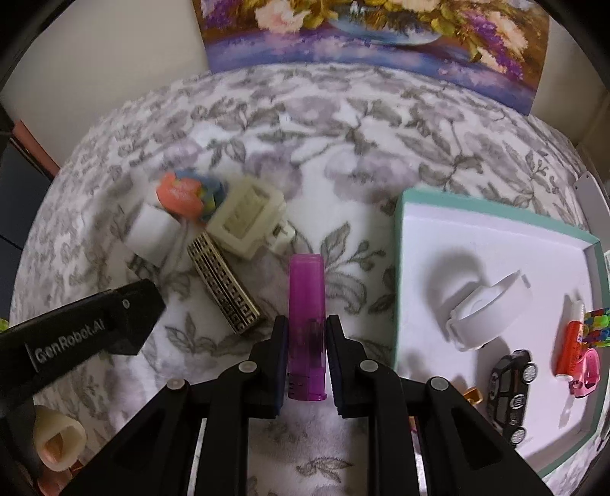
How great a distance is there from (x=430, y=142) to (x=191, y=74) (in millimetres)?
481

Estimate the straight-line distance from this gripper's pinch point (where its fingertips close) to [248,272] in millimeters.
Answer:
60

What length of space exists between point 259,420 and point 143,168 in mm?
283

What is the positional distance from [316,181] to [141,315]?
16.2cm

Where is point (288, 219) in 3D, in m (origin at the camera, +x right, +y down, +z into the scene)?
(-0.012, -0.031, 0.172)

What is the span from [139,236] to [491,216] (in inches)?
11.03

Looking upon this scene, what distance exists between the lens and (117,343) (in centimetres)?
10.3

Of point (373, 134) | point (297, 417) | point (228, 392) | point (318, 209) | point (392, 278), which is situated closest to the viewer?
point (228, 392)

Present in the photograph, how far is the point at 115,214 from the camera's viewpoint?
8.19 inches

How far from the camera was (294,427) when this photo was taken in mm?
122

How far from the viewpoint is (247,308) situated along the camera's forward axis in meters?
0.138

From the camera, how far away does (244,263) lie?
16.5 centimetres

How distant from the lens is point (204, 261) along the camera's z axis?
15.3cm

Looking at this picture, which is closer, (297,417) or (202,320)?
(297,417)

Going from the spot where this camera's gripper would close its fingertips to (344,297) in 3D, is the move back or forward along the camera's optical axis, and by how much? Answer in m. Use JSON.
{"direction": "forward", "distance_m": 0.019}

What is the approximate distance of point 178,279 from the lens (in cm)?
16.7

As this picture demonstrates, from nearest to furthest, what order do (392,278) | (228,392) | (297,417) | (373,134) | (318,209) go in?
(228,392)
(297,417)
(392,278)
(318,209)
(373,134)

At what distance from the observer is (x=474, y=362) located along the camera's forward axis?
0.117 meters

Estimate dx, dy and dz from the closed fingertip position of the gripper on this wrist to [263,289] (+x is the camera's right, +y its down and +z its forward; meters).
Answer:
(-0.029, -0.018, 0.027)

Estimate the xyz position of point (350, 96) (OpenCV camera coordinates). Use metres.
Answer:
(0.055, -0.194, 0.221)

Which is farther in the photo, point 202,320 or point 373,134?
point 373,134

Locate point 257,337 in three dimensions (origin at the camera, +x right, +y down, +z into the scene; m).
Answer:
(-0.030, 0.049, 0.146)

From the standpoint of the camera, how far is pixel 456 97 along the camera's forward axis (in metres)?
0.216

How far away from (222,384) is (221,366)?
0.083 metres

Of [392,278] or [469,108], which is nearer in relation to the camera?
[392,278]

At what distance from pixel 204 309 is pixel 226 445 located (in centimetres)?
12.4

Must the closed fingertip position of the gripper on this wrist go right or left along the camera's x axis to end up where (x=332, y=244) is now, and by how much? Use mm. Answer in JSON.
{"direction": "right", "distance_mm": 19}
